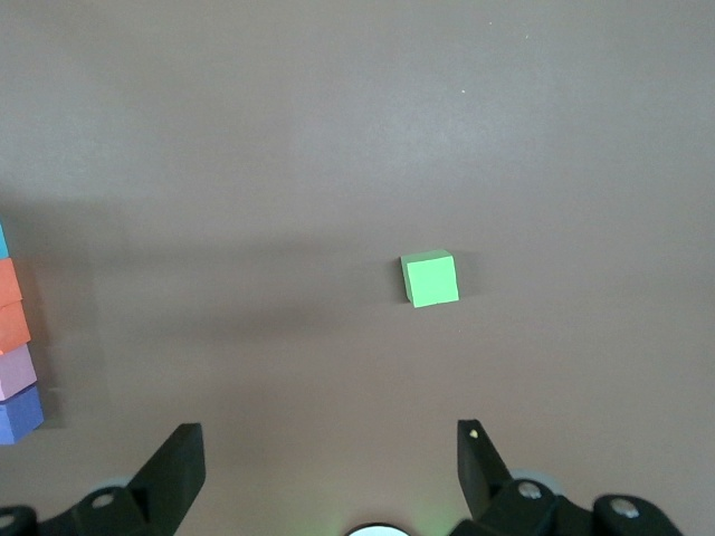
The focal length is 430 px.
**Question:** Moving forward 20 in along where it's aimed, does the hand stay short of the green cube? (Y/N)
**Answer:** N

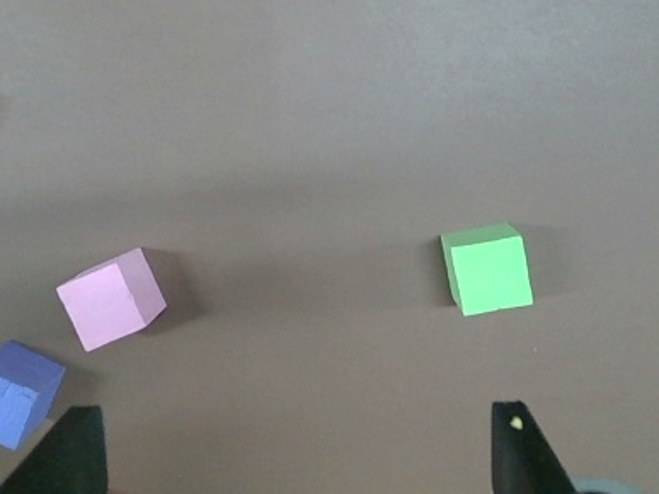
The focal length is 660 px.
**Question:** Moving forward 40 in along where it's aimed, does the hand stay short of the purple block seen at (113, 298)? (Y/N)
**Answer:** N

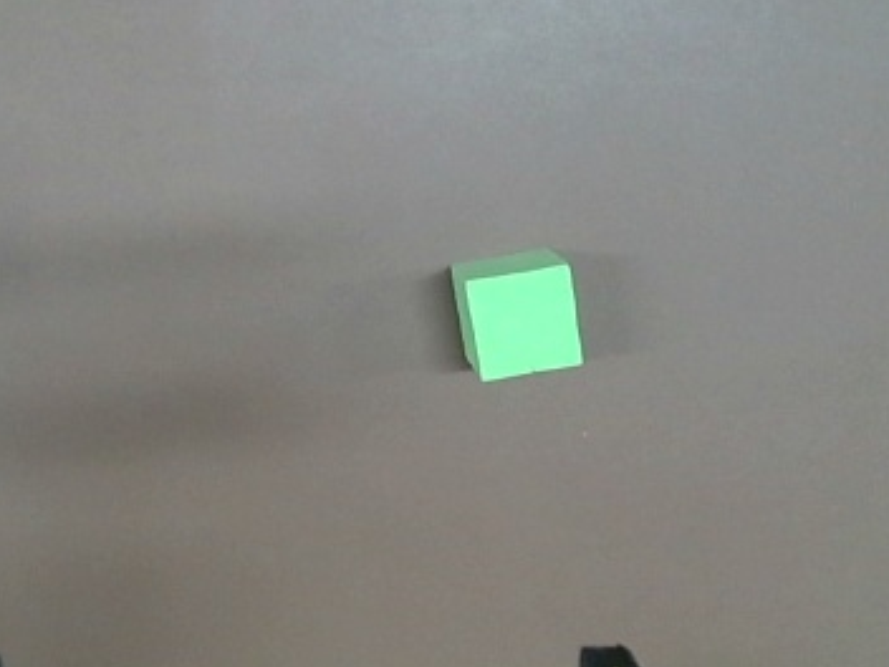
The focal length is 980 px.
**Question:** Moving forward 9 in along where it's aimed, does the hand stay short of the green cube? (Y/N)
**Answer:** Y

